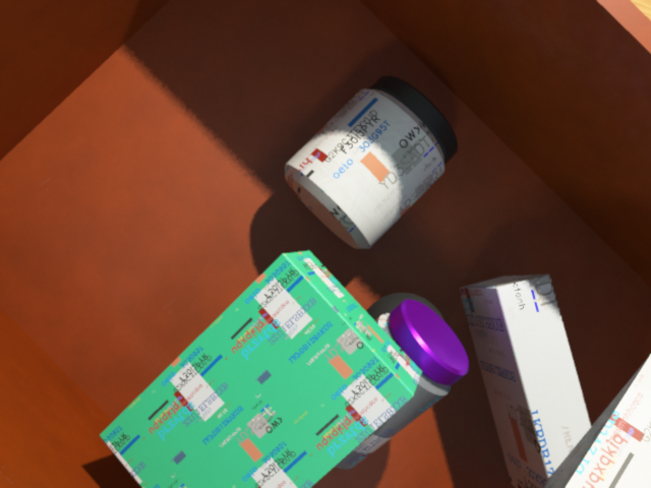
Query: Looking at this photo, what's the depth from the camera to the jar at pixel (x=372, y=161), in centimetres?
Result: 47.0
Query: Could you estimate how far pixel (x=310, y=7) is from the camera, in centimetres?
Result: 56.3
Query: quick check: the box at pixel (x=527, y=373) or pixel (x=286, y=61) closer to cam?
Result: box at pixel (x=527, y=373)
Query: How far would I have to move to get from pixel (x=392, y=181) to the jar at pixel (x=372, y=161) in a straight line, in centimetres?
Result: 2.0
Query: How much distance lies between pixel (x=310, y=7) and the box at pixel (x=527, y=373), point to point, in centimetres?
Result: 33.0
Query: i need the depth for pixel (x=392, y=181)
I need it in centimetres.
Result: 47.6
